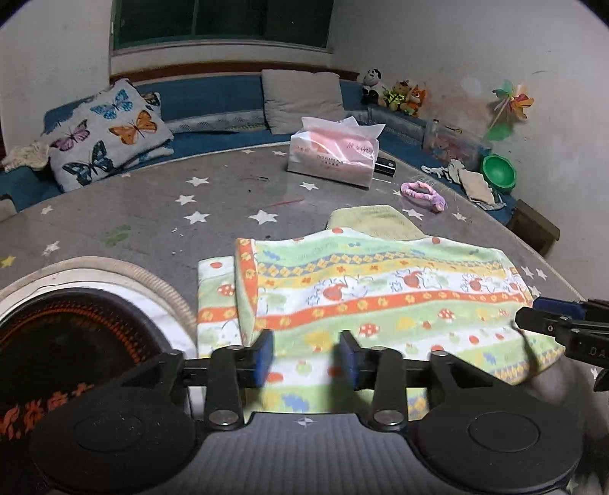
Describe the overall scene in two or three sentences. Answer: A gripper reaches over a table with a star pattern, where a printed cloth lies in front of a pack of tissues and a fluffy hair band. Behind the table is a curved sofa with cushions and some soft toys, below a dark window. A round black hot plate or cooker is set at the left side of the table.
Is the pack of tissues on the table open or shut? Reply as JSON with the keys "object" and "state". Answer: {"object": "pack of tissues", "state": "open"}
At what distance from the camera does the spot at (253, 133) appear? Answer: Depth: 1.569 m.
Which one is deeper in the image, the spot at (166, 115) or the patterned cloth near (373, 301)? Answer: The spot at (166, 115), it's more distant.
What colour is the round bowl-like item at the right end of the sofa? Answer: Green
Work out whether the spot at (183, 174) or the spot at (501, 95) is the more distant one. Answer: It's the spot at (501, 95).
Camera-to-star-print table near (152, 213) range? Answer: Roughly 0.277 m.
